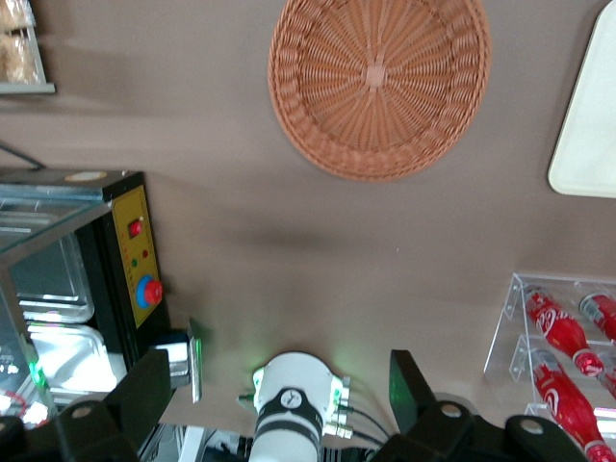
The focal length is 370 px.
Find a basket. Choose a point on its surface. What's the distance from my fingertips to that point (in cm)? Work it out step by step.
Where the fingertips would meet: at (282, 355), depth ≈ 16.3 cm
Basket: at (377, 81), depth ≈ 54.2 cm
Forward = object depth − fingertip depth = 54.2 − 16.3 = 37.9 cm
Right of the fingertips ≈ 11.0 cm
Down from the fingertips ≈ -27.8 cm
Distance = √(forward² + right² + down²) = √(37.9² + 11.0² + (-27.8)²) = 48.3 cm
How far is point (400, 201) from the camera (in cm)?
61.7
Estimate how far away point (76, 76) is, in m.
0.594
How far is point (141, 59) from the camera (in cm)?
57.4
